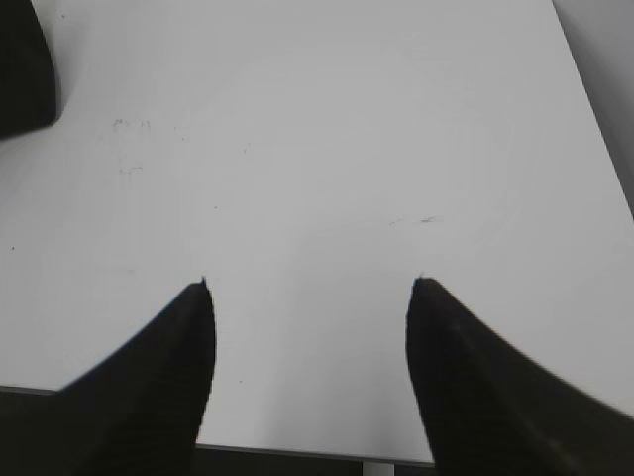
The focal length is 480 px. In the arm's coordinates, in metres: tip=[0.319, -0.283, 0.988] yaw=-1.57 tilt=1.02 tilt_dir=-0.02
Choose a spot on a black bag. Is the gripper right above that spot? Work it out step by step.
Black bag: at (27, 71)
Spot straight below the gripper: (298, 457)
Offset right in the image: about -0.223 m
Offset up in the image: about 0.278 m
Image right, in the arm's axes = (cos(yaw), sin(yaw)) = (cos(-1.57), sin(-1.57)) = (0.001, -1.000)
Image up, in the arm's axes = (-sin(yaw), cos(yaw)) = (1.000, 0.001)
Move = offset right * image right + offset up * image up = -0.223 * (0.001, -1.000) + 0.278 * (1.000, 0.001) = (0.278, 0.223) m
Goal = tip + move = (0.319, -0.283) + (0.278, 0.223) = (0.597, -0.060) m
Length of the move = sqrt(0.278^2 + 0.223^2) = 0.356 m
Lined up (within 0.02 m)? 0.356 >= 0.02, so no
